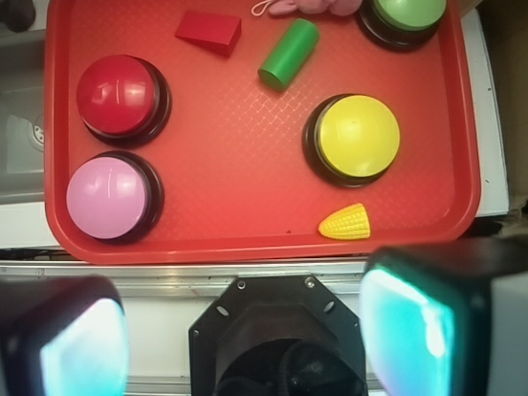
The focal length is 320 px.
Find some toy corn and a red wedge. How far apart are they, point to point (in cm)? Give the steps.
Toy corn: at (347, 224), depth ≈ 28.7 cm
Red wedge: at (209, 30), depth ≈ 29.5 cm
Offset in the image plane ≈ 22.2 cm
Depth offset = 29.5 - 28.7 = 0.8 cm
Distance = √(offset in the image plane² + depth offset²) = √(22.2² + 0.8²) = 22.2 cm
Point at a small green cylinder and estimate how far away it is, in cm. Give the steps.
Position in the image: (288, 53)
Opposite edges: (268, 85), (312, 23)
Size in pixels = √((312 - 268)² + (85 - 23)²) = 76 px
Actual size ≈ 6.9 cm
Distance = focal length × actual size / size in pixels = 320 × 6.9 / 76 = 29.1 cm
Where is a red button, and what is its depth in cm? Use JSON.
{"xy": [120, 96], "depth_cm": 27.4}
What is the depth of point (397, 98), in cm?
30.7
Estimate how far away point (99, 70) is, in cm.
27.5
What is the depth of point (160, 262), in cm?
28.9
